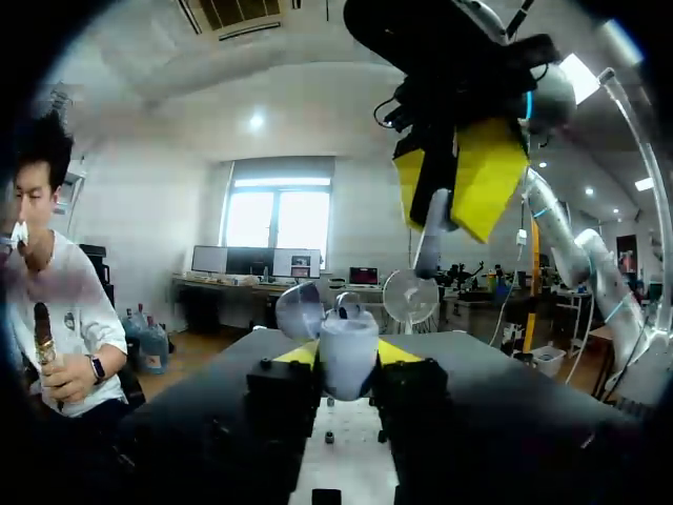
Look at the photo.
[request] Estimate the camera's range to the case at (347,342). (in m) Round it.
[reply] 0.08 m
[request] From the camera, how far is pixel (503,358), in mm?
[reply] 384 mm
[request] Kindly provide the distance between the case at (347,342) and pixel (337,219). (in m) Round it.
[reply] 2.89 m
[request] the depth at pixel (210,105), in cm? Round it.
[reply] 163 cm
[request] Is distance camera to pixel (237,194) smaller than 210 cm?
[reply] No
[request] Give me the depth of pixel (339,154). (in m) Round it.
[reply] 2.88 m
